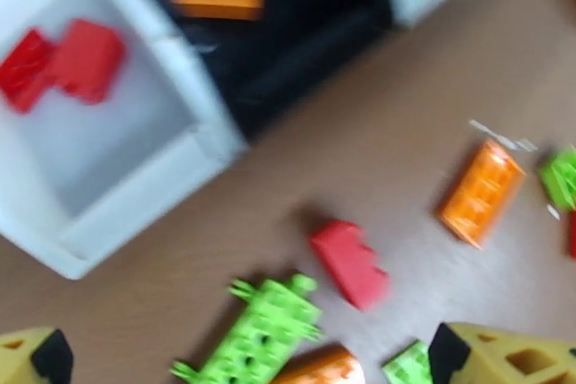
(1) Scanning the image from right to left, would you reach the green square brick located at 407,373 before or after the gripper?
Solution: before
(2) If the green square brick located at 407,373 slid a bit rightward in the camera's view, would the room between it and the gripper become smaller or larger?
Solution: larger
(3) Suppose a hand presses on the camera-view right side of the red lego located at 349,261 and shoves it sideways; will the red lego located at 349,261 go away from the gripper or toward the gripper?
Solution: toward the gripper
